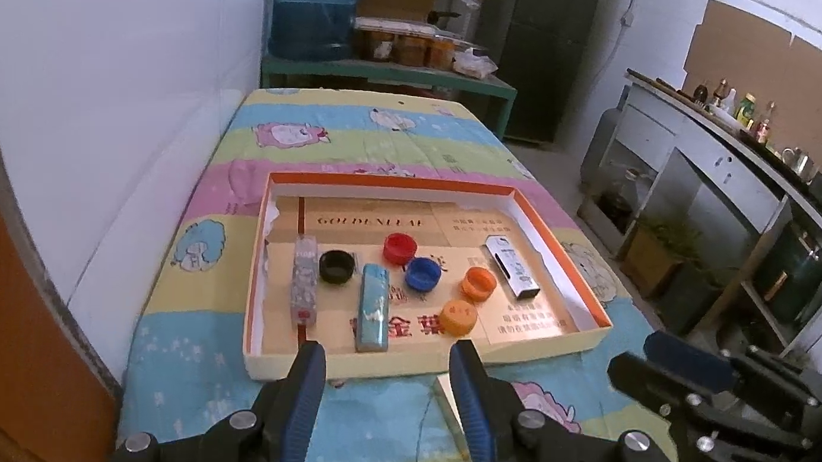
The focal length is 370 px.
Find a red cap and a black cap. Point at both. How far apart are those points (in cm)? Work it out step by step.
Red cap: at (400, 249), depth ≈ 33.9 cm
Black cap: at (336, 265), depth ≈ 31.0 cm
Difference in the image plane ≈ 5.8 cm
Depth difference = 33.9 - 31.0 = 2.9 cm
Total distance = sqrt(difference in the image plane^2 + depth difference^2) = sqrt(5.8^2 + 2.9^2) = 6.5 cm
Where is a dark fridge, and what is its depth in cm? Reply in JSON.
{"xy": [542, 31], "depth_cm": 171.1}
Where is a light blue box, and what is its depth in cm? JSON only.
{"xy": [372, 310], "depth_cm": 27.3}
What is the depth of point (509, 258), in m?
0.350
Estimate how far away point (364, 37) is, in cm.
97.4
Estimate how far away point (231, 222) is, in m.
0.346
